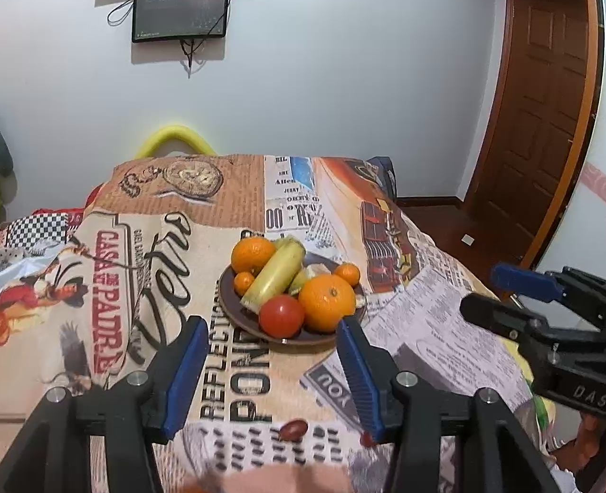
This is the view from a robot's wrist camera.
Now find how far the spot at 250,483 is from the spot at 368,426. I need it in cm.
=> 20 cm.
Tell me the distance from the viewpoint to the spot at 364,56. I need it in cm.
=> 127 cm.
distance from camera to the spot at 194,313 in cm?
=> 33 cm.
